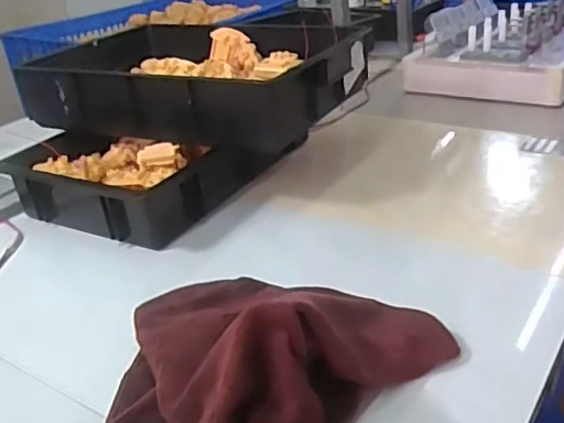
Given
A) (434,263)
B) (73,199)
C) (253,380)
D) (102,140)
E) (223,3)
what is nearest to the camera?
(253,380)

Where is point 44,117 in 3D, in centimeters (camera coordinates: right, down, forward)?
(-37.1, -14.8, 97.3)

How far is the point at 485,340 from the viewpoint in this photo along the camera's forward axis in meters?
0.591

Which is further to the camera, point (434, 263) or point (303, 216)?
point (303, 216)

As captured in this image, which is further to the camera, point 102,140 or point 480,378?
point 102,140

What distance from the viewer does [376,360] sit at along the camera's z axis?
538 millimetres

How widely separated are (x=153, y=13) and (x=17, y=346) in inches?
65.09

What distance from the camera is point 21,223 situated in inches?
35.19

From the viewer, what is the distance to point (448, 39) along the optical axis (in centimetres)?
120.2

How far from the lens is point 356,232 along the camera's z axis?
0.790 meters

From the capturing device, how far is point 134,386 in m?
0.591

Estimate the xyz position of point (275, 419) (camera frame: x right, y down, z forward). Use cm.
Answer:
(-0.4, 15.5, 46.6)

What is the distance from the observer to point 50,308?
696mm

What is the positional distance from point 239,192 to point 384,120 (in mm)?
392

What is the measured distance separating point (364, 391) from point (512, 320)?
17.9cm

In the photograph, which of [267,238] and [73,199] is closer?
[267,238]

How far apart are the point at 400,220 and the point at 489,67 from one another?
51.9 cm

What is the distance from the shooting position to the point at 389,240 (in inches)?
30.00

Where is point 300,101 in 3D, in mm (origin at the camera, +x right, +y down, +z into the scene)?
(26, -152, 845)

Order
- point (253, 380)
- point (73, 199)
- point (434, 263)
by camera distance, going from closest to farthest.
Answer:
point (253, 380), point (434, 263), point (73, 199)

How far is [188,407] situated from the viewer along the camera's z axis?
50.5 centimetres

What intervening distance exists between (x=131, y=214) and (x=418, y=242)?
364 mm

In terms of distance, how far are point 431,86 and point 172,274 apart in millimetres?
734
